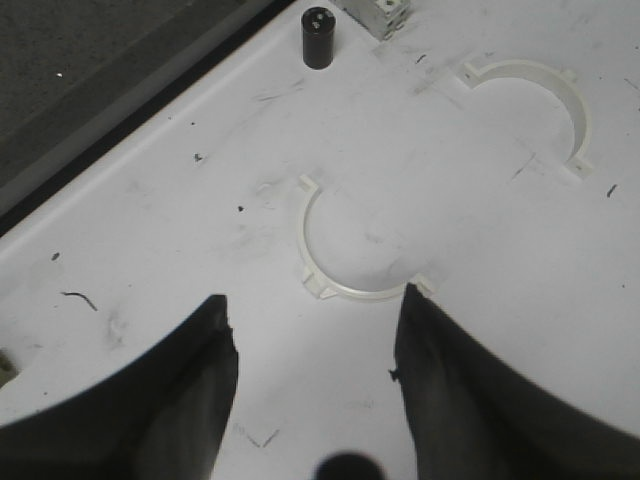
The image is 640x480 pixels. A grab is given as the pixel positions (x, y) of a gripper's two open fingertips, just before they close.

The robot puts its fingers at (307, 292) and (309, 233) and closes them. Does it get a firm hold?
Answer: No

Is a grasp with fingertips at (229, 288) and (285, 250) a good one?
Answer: No

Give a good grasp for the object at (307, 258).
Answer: [[291, 270], [323, 252]]

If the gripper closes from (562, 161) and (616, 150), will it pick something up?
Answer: No

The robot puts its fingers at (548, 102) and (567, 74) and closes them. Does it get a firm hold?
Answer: Yes

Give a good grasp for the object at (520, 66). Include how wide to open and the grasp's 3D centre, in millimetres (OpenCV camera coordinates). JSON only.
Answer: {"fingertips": [[529, 92], [579, 79]], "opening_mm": 52, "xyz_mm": [223, -126, 472]}

